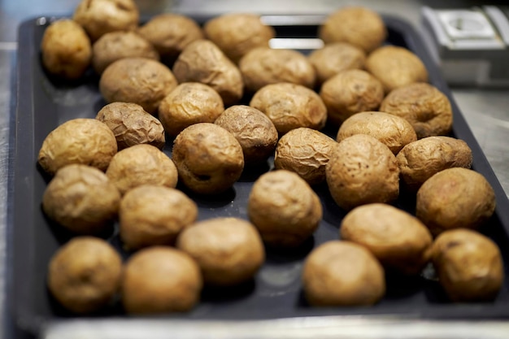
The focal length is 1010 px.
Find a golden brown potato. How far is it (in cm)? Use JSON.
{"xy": [389, 236], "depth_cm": 75.9}
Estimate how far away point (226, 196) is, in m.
0.872
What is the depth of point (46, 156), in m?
0.838
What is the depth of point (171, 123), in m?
0.917
